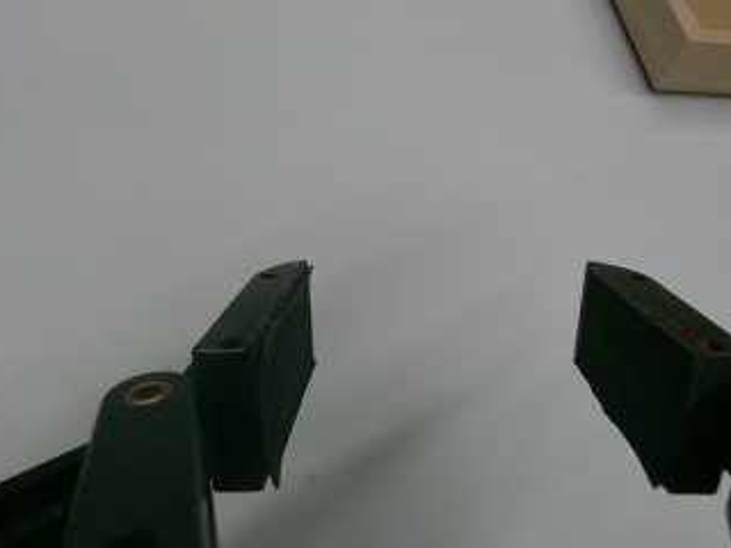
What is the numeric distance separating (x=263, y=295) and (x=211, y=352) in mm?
18

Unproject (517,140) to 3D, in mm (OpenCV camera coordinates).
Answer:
(62, -55, 199)

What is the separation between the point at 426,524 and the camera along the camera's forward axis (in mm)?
125

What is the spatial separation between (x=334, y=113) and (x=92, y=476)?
0.536ft

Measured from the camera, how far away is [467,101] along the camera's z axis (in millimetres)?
206

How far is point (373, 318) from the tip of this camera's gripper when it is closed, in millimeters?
44

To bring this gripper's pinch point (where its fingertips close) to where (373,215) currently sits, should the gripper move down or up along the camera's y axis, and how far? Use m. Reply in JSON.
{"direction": "up", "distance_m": 0.027}

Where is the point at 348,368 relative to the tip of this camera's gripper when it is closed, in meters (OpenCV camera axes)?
(-0.022, 0.021, 0.033)

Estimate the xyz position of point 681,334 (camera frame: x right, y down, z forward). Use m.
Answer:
(0.047, 0.009, 0.070)

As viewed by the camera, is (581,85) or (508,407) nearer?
(508,407)

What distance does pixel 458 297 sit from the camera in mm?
159

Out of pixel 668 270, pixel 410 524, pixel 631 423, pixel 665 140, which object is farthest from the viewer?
pixel 665 140

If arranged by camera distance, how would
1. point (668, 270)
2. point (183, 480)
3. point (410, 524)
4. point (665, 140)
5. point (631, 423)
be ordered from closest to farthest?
point (183, 480), point (631, 423), point (410, 524), point (668, 270), point (665, 140)

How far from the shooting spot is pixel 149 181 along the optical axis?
0.168 metres

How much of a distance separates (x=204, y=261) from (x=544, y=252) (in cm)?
11.4

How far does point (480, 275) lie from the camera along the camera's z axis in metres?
0.165

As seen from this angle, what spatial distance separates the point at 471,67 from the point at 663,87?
9.2 cm

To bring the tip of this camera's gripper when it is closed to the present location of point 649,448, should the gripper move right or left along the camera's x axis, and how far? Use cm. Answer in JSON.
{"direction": "right", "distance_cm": 2.8}

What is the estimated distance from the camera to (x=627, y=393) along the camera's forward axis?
0.083m

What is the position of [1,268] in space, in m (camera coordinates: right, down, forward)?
(-0.105, -0.002, 0.149)

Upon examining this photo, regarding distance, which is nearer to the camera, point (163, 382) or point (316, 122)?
point (163, 382)

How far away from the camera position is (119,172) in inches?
6.64

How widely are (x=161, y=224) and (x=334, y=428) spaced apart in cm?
8.4

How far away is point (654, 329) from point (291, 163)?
135mm

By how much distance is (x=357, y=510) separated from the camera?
125 millimetres

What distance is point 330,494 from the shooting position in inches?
5.00

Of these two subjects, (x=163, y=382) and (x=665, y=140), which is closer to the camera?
(x=163, y=382)
